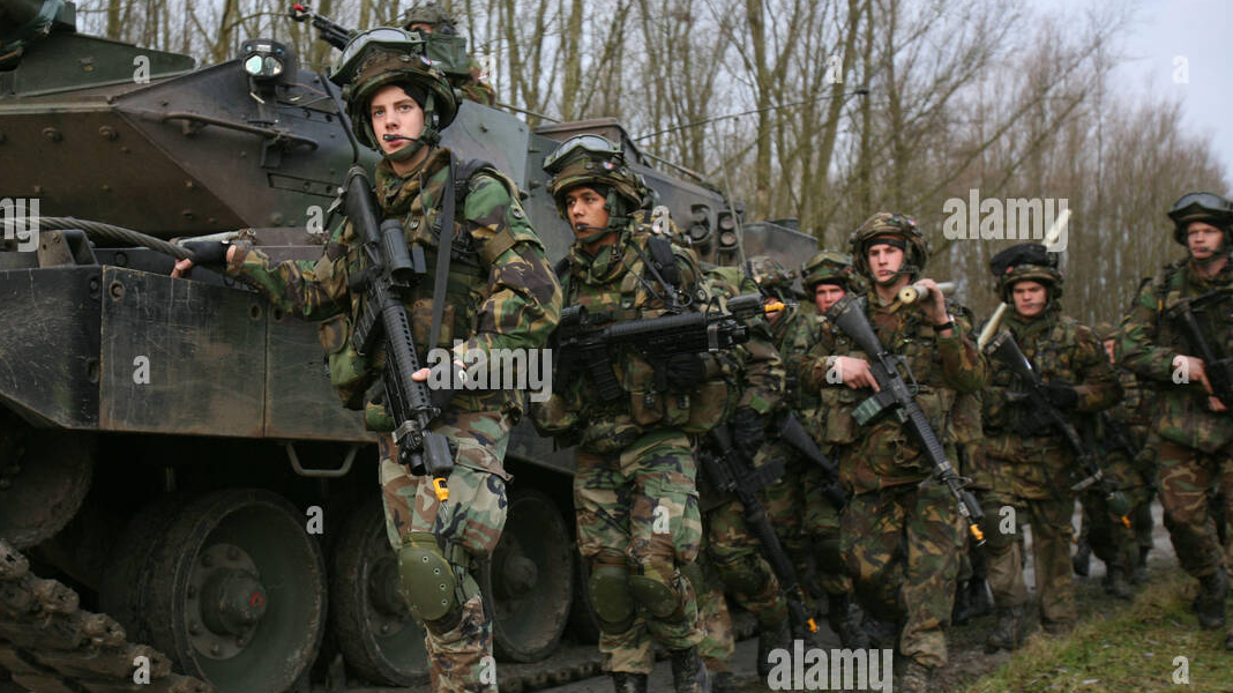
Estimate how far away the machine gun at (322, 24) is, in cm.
596.5
